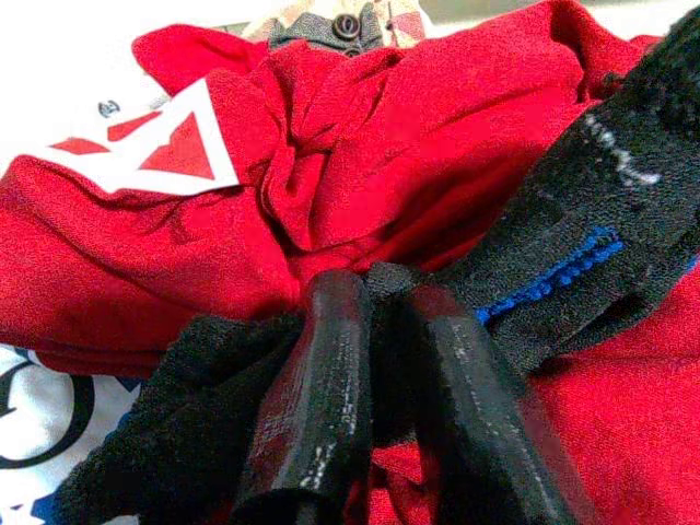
d(the spot at pixel (156, 73), the spot at pixel (633, 483)) (millimetres): 192
the spot at pixel (28, 488) vs the spot at pixel (675, 80) nearer: spot at pixel (675, 80)
the spot at pixel (126, 109) depth estimate (millimetres): 221
the spot at pixel (156, 73) or the spot at pixel (617, 325) in front: spot at pixel (617, 325)
distance the spot at pixel (72, 490) to the spot at pixel (126, 109) (millimetres): 181
distance between the spot at pixel (617, 325) and the spot at pixel (675, 80) (millimetres): 54
